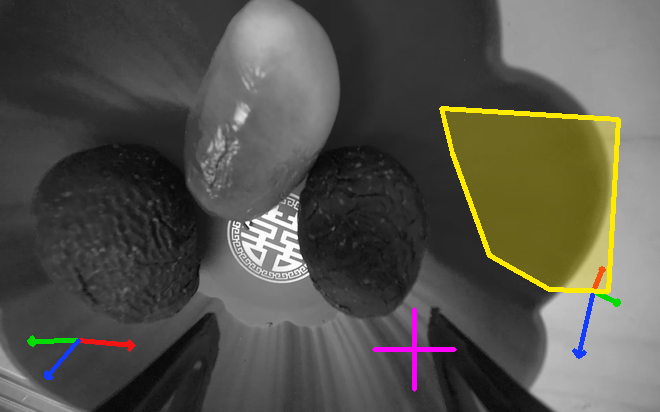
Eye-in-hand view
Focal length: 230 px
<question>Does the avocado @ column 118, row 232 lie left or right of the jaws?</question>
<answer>Left.</answer>
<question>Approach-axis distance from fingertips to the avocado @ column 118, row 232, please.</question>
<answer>1.0 cm.</answer>
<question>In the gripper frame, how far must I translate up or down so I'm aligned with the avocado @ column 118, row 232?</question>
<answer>3.7 cm up.</answer>
